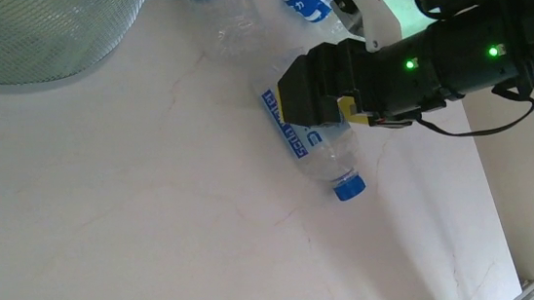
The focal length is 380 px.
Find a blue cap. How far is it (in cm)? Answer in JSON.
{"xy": [351, 188], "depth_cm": 40.6}
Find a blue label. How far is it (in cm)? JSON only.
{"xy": [312, 1], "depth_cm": 43.7}
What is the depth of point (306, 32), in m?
0.48
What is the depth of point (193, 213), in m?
0.33
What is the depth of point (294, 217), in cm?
39.8
